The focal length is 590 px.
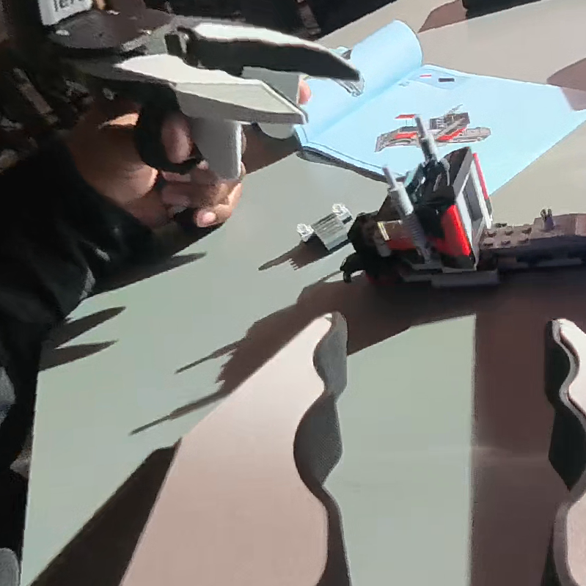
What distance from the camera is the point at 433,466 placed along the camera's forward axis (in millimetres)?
208

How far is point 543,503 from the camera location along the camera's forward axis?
174 millimetres

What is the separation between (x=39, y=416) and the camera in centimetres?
36.2

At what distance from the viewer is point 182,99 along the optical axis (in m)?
0.34

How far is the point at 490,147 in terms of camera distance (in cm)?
36.6
